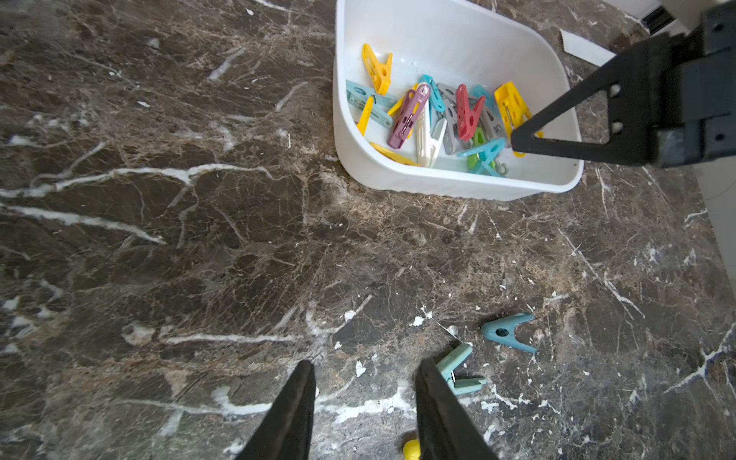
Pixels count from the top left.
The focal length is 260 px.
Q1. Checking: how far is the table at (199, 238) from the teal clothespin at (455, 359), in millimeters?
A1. Roughly 220 mm

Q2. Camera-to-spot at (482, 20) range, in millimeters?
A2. Roughly 243 mm

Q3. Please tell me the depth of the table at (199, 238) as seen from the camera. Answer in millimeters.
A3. Roughly 183 mm

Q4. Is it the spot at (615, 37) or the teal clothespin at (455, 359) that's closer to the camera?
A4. The teal clothespin at (455, 359)

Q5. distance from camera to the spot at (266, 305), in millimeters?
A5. Roughly 189 mm

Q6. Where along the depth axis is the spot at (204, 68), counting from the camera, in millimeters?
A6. Roughly 207 mm

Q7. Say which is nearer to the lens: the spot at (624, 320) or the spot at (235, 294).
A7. The spot at (235, 294)

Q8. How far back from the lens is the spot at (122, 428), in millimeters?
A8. Roughly 151 mm

